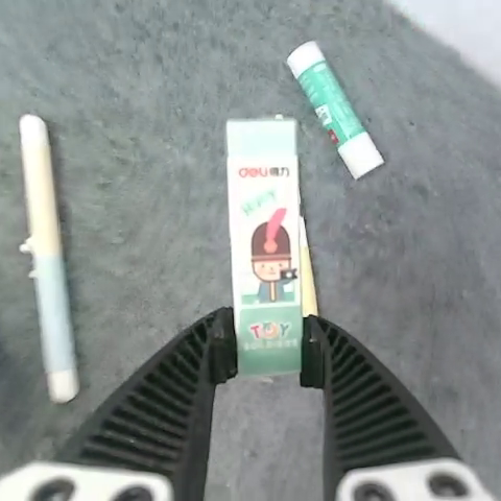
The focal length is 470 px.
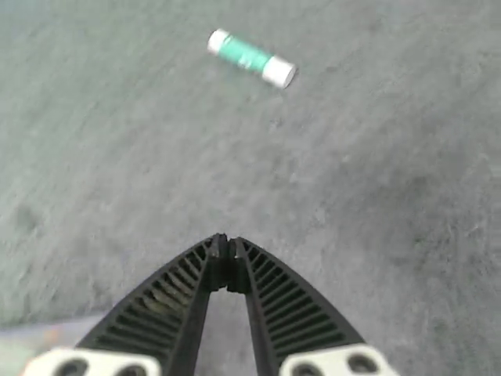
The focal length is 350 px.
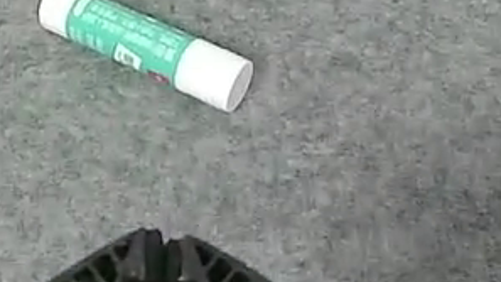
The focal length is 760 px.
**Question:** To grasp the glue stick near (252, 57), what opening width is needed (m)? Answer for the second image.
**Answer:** Approximately 0.022 m.

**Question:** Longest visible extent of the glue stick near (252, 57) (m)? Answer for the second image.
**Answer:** About 0.089 m, I think.

